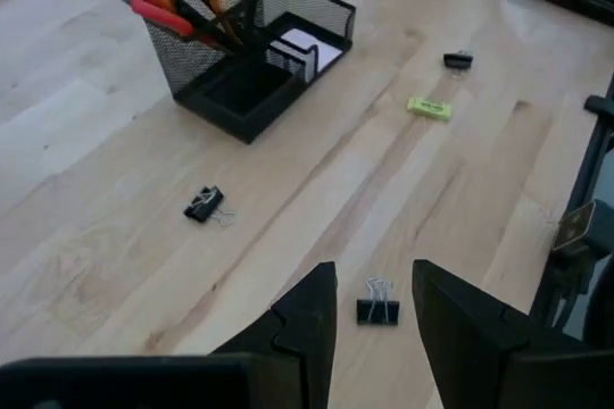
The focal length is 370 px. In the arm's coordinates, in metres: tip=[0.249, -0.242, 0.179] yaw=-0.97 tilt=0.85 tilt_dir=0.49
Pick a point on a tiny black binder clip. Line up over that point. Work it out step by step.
Tiny black binder clip: pixel (376, 311)
Spot straight below the gripper: (322, 354)
Gap right in the picture ≈ 0.043 m
Gap up in the picture ≈ 0.032 m
Picture right, in the arm's axes = (cos(yaw), sin(yaw)) = (cos(-0.97), sin(-0.97)) = (0.565, -0.825)
Picture up, in the arm's axes = (-sin(yaw), cos(yaw)) = (0.825, 0.565)
Move = gap right × picture right + gap up × picture up = 0.043 × (0.565, -0.825) + 0.032 × (0.825, 0.565) = (0.051, -0.017) m
Target = tip + move = (0.249, -0.242) + (0.051, -0.017) = (0.300, -0.259) m
Length of the move = √(0.051² + (-0.017)²) = 0.054 m
Lined up before moving (within 0.02 m)? 0.054 ≥ 0.02, so no
